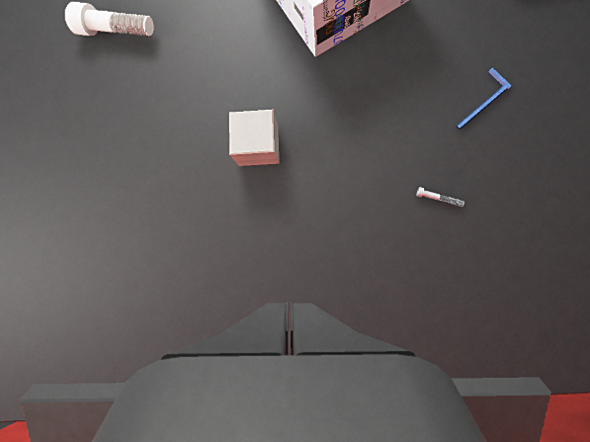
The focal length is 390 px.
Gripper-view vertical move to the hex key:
up
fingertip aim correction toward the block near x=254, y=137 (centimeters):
left 3.1, up 3.9
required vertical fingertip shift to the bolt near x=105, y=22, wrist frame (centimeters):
up 14.7
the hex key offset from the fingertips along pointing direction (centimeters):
26.1
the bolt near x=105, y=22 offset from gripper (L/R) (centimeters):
left 18.8
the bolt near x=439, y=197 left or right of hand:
right
